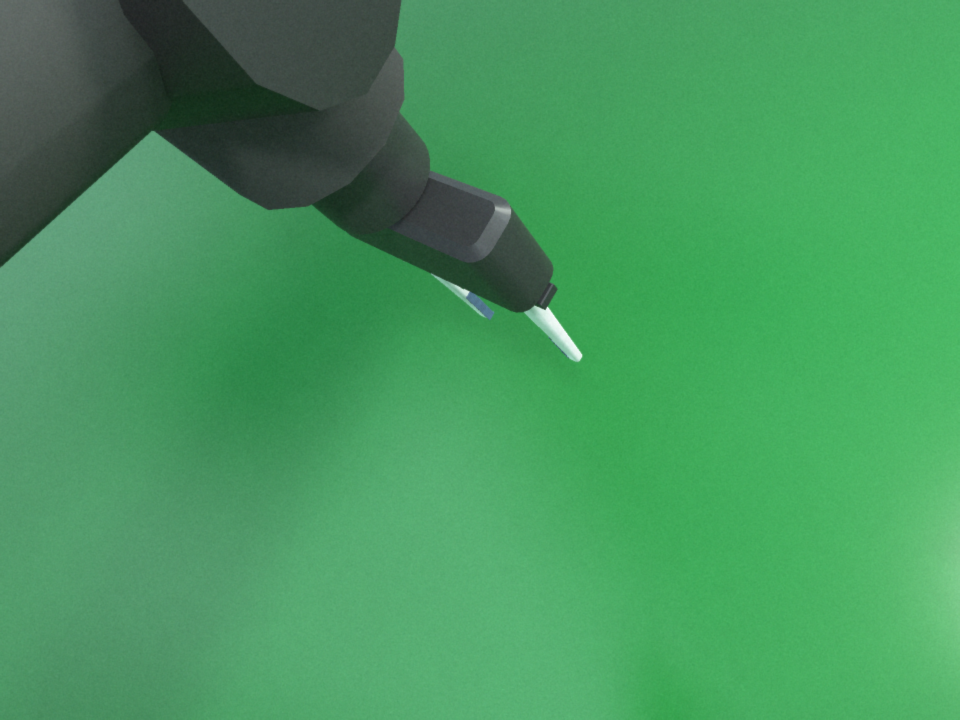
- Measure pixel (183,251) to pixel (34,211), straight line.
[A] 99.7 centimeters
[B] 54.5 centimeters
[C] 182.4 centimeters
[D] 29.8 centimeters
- [A] 99.7 centimeters
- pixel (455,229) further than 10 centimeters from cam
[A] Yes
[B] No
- [A] Yes
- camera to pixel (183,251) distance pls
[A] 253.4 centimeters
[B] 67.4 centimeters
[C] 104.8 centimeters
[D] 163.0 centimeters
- [C] 104.8 centimeters
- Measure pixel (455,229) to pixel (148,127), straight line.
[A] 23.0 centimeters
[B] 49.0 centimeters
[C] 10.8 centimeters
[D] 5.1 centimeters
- [C] 10.8 centimeters
